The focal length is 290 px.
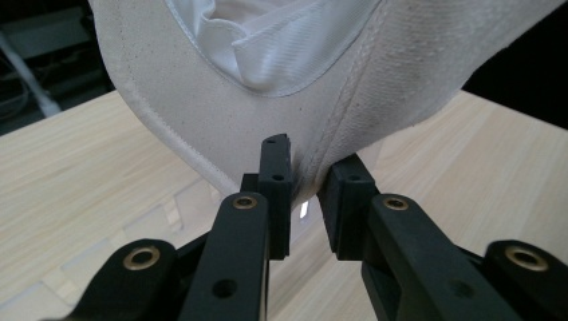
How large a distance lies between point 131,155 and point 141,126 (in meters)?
0.052

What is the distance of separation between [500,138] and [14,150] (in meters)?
0.579

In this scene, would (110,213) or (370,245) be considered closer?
(370,245)

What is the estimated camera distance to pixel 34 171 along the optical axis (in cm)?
31.2

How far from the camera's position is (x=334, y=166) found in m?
0.091

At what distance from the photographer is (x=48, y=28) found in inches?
55.32

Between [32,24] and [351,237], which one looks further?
[32,24]

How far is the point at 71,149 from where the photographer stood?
337 millimetres

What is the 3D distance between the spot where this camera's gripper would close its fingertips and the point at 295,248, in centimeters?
16.9

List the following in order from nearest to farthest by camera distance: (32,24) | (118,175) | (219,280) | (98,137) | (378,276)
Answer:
(219,280) → (378,276) → (118,175) → (98,137) → (32,24)

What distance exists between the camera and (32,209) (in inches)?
11.05

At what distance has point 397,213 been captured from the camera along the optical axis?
2.78 inches

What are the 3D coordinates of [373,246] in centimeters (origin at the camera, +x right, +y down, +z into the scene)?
(2.3, 2.3, 7.6)

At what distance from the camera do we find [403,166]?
12.66 inches

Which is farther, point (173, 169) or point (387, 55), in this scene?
point (173, 169)

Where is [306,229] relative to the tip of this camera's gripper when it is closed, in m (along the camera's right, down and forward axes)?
(0.015, 0.068, 0.160)

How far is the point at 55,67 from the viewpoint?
1.577 m

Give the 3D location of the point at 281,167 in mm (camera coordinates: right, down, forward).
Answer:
(-1, 2, 89)

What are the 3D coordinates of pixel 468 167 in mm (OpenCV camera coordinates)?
(203, 8, 319)

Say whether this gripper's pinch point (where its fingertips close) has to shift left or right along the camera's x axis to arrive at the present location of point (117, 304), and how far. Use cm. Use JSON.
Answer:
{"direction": "left", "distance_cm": 3.2}

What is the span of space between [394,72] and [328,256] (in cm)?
20.6

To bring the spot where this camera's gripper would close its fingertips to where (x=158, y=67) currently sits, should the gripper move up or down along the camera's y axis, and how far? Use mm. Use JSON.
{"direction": "up", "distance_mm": 49}

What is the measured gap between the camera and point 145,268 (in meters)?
0.056

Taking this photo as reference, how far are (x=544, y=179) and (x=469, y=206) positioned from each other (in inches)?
4.00

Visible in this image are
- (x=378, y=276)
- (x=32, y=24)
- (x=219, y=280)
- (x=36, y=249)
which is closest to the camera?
(x=219, y=280)

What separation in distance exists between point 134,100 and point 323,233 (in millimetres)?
186
